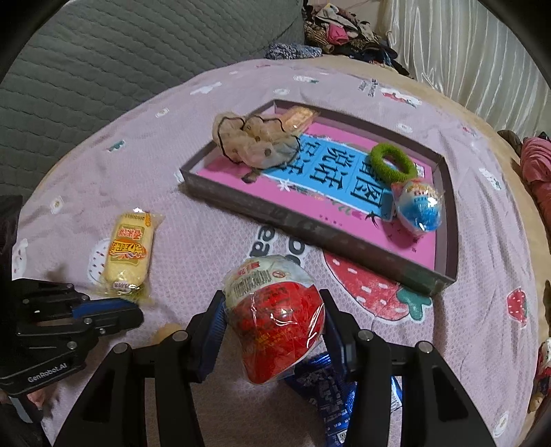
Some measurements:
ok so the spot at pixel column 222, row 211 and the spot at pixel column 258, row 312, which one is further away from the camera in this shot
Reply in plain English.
When the spot at pixel column 222, row 211 and the spot at pixel column 258, row 312 are compared by camera distance, the farther is the spot at pixel column 222, row 211.

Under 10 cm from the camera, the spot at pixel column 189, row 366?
Yes

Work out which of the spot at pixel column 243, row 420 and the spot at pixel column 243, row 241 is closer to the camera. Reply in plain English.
In the comparison between the spot at pixel column 243, row 420 and the spot at pixel column 243, row 241, the closer to the camera is the spot at pixel column 243, row 420.

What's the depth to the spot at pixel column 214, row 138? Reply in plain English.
The camera is separated from the spot at pixel column 214, row 138 by 21 cm.

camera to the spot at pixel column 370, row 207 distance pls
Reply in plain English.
From the viewpoint of this photo, the spot at pixel column 370, row 207 is 21 cm away.

